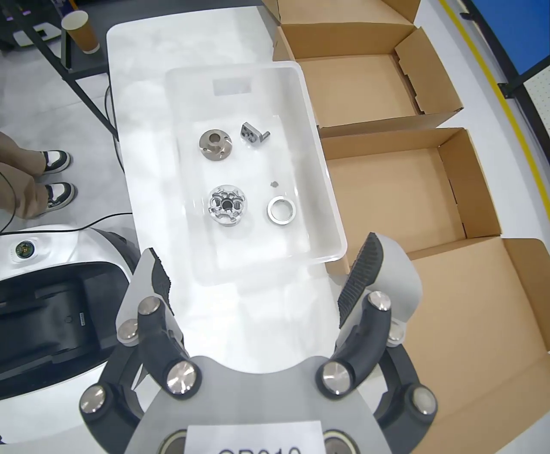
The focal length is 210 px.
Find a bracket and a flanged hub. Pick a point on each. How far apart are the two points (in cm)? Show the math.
Bracket: at (254, 133), depth ≈ 36.2 cm
Flanged hub: at (216, 145), depth ≈ 35.1 cm
Gap across the image ≈ 6.8 cm
Depth gap = 36.2 - 35.1 = 1.1 cm
Straight-line distance = √(gap across the image² + depth gap²) = √(6.8² + 1.1²) = 6.9 cm
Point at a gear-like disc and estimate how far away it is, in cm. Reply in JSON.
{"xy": [226, 206], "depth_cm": 30.7}
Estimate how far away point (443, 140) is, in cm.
39.8
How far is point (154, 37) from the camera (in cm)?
39.1
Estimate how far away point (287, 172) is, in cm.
37.2
